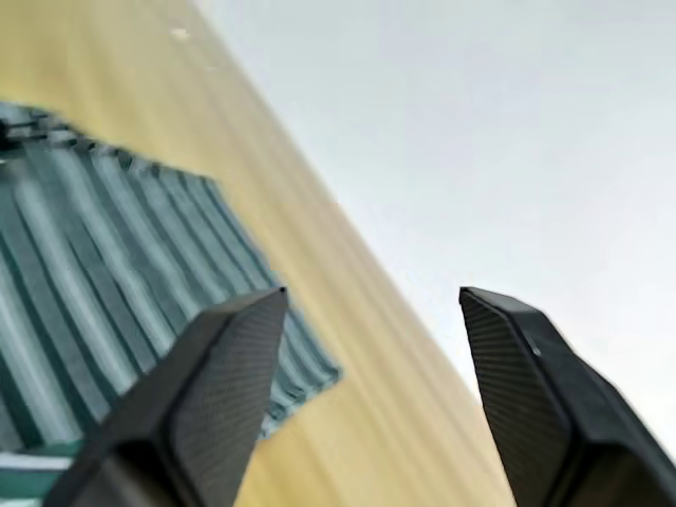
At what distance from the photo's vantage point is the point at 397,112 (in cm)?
61.4

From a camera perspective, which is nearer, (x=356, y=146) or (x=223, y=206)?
(x=223, y=206)

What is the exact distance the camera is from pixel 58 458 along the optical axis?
14.0 centimetres

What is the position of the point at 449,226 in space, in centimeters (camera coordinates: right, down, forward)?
(20.0, -8.6, 59.2)

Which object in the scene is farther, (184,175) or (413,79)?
(413,79)

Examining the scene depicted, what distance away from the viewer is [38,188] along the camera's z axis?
0.689 ft

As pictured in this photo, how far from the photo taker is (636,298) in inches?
19.83

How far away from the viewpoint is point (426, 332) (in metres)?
0.622

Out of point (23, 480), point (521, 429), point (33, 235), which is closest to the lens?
point (521, 429)

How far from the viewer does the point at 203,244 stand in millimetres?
299

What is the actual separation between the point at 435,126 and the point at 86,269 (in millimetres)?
578

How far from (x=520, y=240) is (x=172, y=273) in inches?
21.14

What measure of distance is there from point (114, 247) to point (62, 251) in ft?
0.105

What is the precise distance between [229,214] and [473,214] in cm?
42.5

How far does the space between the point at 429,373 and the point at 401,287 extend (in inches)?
6.74

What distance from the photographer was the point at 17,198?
196mm

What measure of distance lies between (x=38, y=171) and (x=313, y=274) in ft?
0.946

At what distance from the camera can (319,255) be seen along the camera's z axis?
19.46 inches

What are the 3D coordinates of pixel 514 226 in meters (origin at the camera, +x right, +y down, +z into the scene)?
(0.300, -0.080, 0.555)

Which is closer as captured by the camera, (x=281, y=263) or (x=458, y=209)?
(x=281, y=263)

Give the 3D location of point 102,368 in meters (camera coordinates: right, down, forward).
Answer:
(-0.132, 0.053, 0.177)

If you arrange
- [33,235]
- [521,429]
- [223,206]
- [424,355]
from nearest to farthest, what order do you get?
[521,429] → [33,235] → [223,206] → [424,355]

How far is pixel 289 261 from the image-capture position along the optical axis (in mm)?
406
